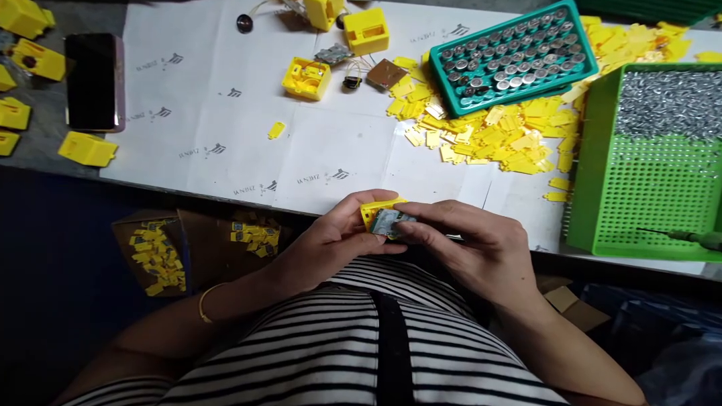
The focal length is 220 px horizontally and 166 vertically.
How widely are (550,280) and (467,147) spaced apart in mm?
919

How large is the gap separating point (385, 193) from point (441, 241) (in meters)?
0.069

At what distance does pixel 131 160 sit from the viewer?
28.1cm

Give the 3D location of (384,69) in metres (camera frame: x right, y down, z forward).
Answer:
(0.026, -0.200, 0.234)

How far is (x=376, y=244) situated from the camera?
188 millimetres

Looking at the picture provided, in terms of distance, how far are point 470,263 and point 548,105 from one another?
24.6 cm

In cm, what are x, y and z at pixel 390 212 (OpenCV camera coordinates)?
(2.4, 1.0, 17.7)

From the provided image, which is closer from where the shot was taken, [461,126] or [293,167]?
[461,126]

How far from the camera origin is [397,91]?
0.244 m

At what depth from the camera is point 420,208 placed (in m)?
0.166

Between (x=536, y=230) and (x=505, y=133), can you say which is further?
(x=536, y=230)

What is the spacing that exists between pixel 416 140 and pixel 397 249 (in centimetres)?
16.4

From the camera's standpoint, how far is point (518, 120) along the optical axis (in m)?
0.233

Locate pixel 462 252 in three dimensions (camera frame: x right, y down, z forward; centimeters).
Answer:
(7.3, 4.7, 16.3)

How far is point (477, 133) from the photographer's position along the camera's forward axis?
24.3 cm

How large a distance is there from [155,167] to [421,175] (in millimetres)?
351

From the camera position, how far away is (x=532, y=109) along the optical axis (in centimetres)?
23.4

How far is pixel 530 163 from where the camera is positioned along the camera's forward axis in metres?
0.247

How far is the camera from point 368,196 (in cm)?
19.8

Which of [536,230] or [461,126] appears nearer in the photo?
[461,126]

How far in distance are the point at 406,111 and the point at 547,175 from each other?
18.8cm
